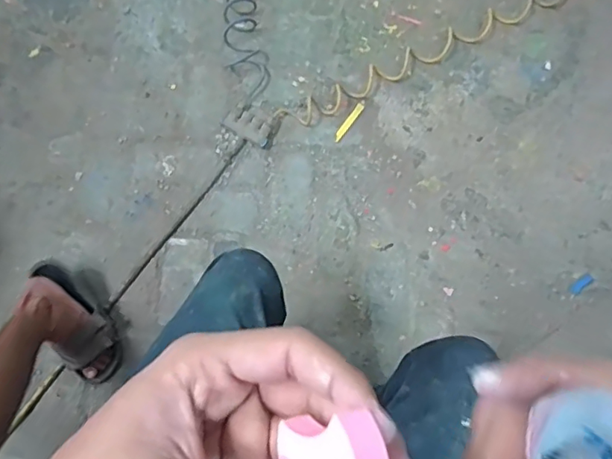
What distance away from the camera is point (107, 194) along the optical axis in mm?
1189

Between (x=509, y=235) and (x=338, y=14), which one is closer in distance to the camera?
(x=509, y=235)

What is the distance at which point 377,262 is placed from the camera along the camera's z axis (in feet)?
3.844

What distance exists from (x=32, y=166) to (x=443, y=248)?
98.7cm

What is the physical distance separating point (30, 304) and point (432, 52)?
1061 mm

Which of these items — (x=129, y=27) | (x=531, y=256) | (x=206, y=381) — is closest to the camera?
(x=206, y=381)

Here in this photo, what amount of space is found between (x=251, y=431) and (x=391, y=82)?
3.913ft

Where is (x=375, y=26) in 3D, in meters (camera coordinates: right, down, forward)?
(0.177, -0.520, 1.322)

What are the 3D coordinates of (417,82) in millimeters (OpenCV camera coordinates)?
(278, -366, 1283)

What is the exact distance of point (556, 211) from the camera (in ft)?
3.980

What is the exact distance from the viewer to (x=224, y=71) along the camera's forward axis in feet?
4.167

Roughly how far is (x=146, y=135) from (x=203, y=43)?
278 millimetres

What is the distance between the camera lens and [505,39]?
131.0 cm

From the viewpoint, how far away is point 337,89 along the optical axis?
4.051ft

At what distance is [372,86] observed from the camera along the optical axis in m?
1.266

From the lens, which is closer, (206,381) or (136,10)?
(206,381)

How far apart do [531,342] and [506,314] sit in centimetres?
7.9

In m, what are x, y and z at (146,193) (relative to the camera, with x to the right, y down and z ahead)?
(-0.370, -0.084, 1.197)

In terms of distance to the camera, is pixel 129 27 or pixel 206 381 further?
pixel 129 27

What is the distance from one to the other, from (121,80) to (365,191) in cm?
67.1

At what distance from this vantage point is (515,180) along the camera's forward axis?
4.058 ft

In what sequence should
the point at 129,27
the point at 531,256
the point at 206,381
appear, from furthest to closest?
the point at 129,27, the point at 531,256, the point at 206,381

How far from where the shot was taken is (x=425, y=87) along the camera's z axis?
4.218 ft
